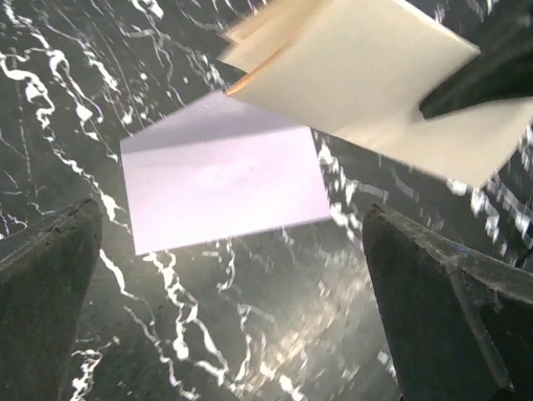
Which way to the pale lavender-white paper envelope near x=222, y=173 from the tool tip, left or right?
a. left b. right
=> a.
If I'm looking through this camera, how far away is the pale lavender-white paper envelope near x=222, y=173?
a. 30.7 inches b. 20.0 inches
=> b.
